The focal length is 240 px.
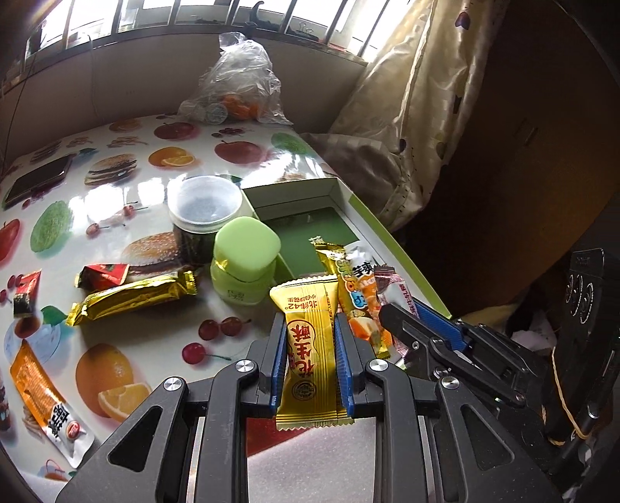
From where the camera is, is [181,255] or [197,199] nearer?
[197,199]

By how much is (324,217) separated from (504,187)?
74.8 cm

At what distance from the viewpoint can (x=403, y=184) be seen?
0.630 m

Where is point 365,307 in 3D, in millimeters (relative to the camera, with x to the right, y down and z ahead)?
(53, 45, 215)

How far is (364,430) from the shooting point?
0.166m

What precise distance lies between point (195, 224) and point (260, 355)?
0.134 meters

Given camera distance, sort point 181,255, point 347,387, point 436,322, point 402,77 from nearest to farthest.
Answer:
1. point 347,387
2. point 436,322
3. point 181,255
4. point 402,77

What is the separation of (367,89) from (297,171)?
18.48 inches

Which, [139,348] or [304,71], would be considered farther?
[304,71]

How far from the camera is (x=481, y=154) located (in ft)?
2.008

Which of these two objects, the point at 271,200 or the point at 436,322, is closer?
the point at 436,322

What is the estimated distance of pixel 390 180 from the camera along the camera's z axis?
63.8 cm

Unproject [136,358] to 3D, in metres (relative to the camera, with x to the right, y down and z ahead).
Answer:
(-0.143, 0.082, 0.147)

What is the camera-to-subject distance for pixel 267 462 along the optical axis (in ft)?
0.428

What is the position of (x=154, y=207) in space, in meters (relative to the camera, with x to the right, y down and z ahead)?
(-0.187, -0.064, 0.242)

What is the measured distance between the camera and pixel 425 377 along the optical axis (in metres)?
0.094

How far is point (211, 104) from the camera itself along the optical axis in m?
0.379

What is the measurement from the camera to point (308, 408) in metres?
0.095

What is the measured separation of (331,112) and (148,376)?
2.608 ft

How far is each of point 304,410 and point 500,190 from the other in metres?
0.912

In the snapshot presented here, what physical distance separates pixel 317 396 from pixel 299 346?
2.6cm

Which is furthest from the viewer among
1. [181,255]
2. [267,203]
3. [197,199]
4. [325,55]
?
[325,55]

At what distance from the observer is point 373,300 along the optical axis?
23.6 cm
